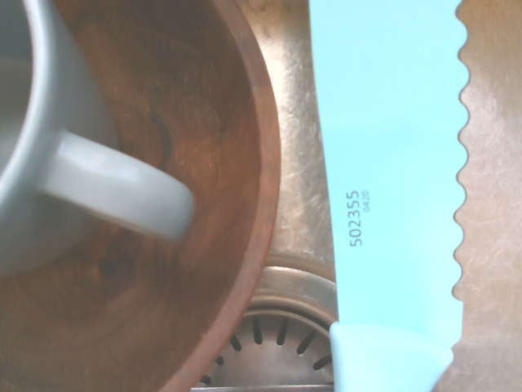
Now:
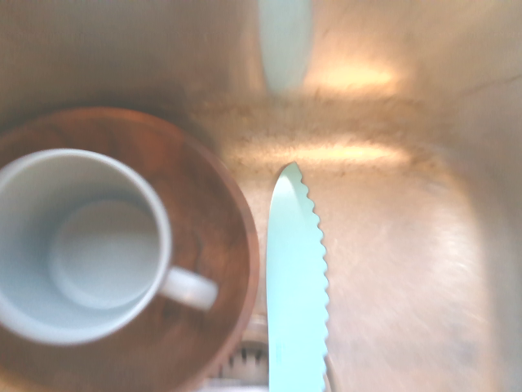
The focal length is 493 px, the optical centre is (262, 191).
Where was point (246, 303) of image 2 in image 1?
[258, 230]
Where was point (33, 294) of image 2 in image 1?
out of view
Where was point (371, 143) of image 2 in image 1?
out of view
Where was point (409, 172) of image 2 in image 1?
out of view
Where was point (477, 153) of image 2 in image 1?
out of view
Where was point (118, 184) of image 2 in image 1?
out of view
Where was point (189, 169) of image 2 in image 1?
out of view
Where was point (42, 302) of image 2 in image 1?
out of view
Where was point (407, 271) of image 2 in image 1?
out of view
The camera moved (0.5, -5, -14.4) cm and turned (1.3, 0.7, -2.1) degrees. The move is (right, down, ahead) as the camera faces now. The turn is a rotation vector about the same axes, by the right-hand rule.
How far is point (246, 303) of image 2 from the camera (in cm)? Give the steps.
In image 1: (258, 230)
Lens distortion: small
Corrected for the turn = (258, 230) rotated by (-1.3, -0.7, 2.1) degrees = (250, 241)
Disparity in y = 241 − 303 = -62 px
Pixels from centre = 241 − 191 = 50 px
Depth = (focal length × move down − pixels from centre × move ahead) / disparity = (493 × (-5) − 50 × (-14.4)) / (-62) = (-2465 − (-720)) / (-62) = -1745 / (-62) = 28.1 cm
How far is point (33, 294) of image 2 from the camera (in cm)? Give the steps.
In image 1: out of view, so can't triangulate
Depth by eye ≈ 26.2 cm
